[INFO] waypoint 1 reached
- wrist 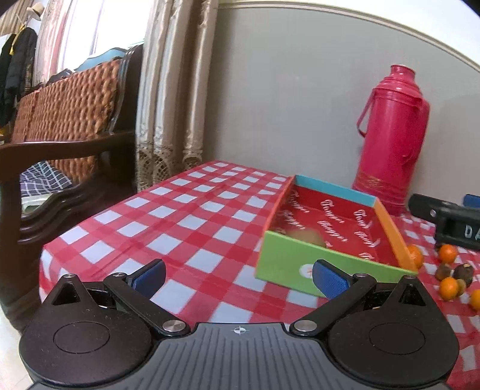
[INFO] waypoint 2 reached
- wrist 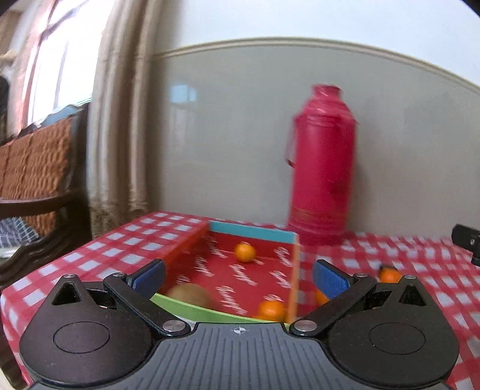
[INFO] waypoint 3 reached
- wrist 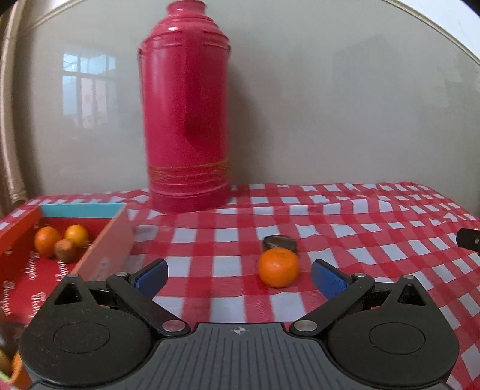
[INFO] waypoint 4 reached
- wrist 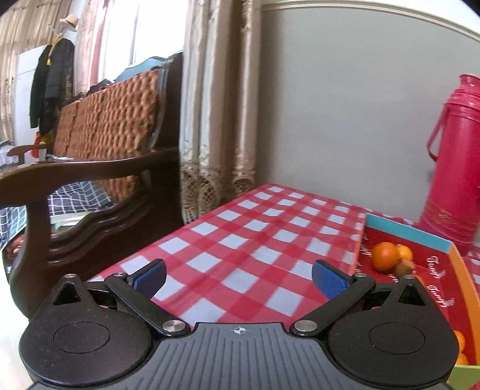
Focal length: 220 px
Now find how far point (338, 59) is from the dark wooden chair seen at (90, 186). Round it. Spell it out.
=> thirty-eight inches
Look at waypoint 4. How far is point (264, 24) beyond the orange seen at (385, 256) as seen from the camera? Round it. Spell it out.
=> ten inches
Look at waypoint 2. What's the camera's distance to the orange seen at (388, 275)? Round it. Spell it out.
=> eleven inches
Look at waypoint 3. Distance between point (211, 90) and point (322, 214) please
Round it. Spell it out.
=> ten inches
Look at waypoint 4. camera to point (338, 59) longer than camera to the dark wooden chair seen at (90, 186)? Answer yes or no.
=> no
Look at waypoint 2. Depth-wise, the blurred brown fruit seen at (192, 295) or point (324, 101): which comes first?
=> the blurred brown fruit seen at (192, 295)
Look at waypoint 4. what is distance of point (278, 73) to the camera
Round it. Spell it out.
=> twenty-one inches
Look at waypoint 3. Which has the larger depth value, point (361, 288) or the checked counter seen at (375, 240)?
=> the checked counter seen at (375, 240)
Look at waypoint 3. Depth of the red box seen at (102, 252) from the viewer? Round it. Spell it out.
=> seven inches
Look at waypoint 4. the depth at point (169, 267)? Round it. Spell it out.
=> ten inches
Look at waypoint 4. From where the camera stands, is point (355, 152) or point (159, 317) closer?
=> point (159, 317)
